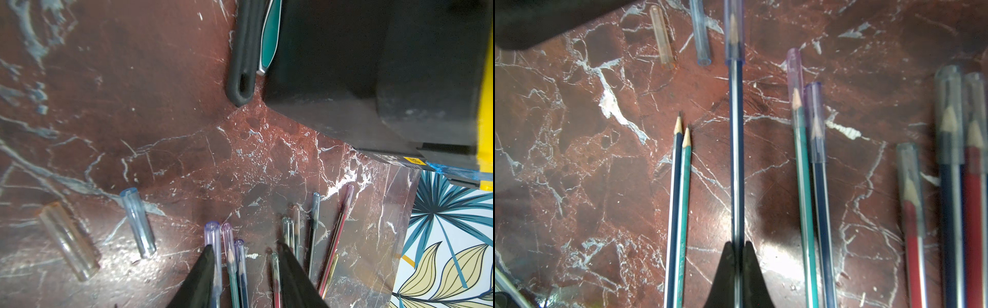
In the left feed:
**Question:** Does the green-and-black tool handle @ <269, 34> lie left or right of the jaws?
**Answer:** right

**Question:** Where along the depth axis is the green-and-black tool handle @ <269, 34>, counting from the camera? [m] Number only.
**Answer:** 0.152

